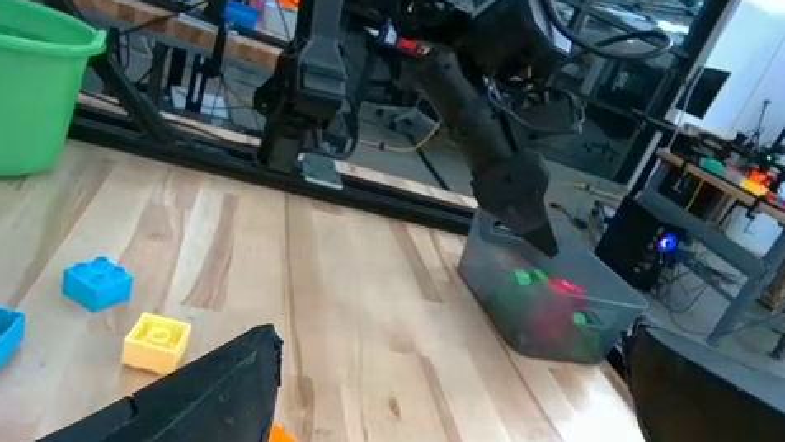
Query: Holding the gripper still, which way must the yellow brick @ <157, 338> be shifted, left or right as the camera sees it, to end up at the gripper?
Result: right
Query: The yellow brick @ <157, 338> lands on which side, right or left, if the image is flipped side-to-side?
Result: right
